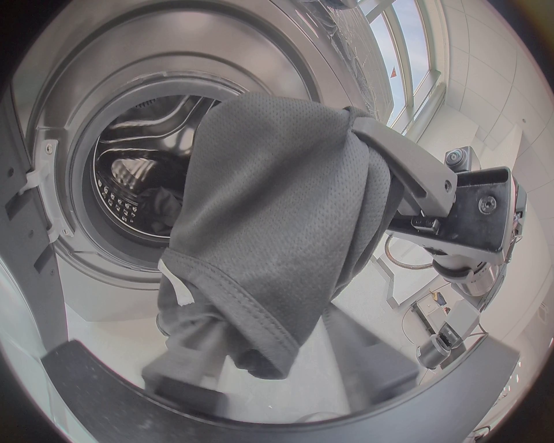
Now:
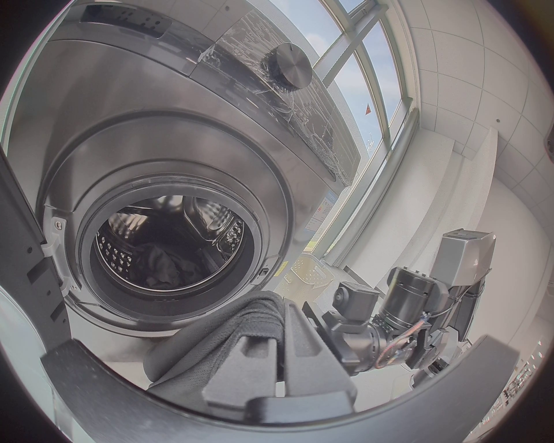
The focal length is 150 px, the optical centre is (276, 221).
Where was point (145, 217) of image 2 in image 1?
[153, 162]
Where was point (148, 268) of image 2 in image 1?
[153, 212]
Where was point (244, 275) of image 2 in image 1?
hidden
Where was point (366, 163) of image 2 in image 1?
hidden
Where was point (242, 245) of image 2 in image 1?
hidden
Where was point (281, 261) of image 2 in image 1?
hidden
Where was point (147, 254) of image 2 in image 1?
[153, 197]
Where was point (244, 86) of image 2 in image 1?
out of view
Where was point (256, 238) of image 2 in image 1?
hidden
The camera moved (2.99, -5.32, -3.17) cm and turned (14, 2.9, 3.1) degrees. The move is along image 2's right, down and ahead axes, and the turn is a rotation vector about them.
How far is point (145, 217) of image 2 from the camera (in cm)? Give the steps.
Same point in image 1: (153, 162)
Lens distortion: too large to triangulate
Estimated depth ≈ 37.1 cm
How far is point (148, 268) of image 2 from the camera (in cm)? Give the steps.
Same point in image 1: (153, 212)
Lens distortion: too large to triangulate
Estimated depth ≈ 28.5 cm
